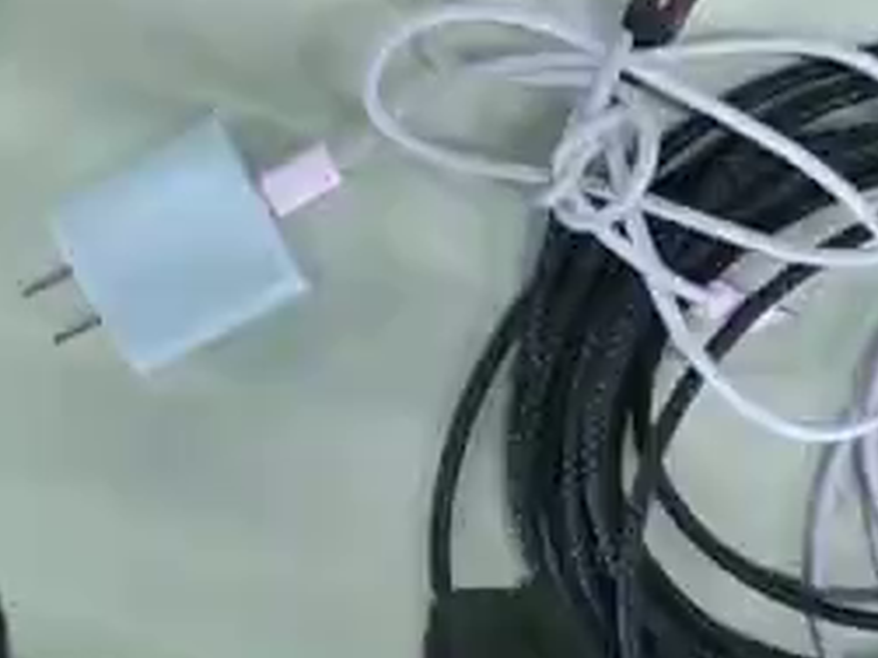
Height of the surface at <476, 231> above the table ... 0.0 centimeters
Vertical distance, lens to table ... 30.6 centimeters
